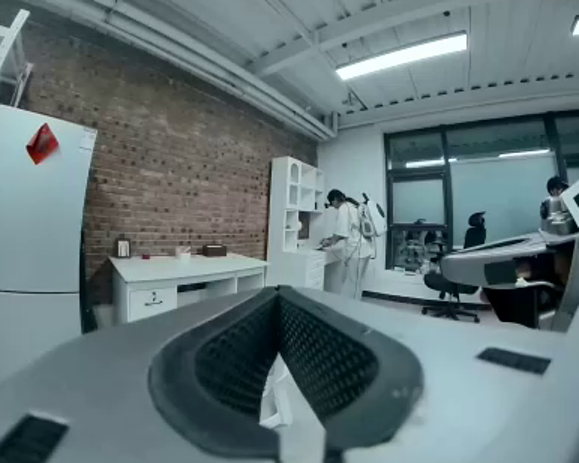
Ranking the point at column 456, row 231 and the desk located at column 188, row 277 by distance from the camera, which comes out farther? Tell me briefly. It's the point at column 456, row 231.
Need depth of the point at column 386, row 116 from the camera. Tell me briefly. Around 9.6 ft.
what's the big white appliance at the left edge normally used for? keeping food cold
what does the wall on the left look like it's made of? it looks like it's made of brick.
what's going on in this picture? a gripper's view of a bright room with a person in light clothes standing by a shelf unit, some furniture, and windows along the back.
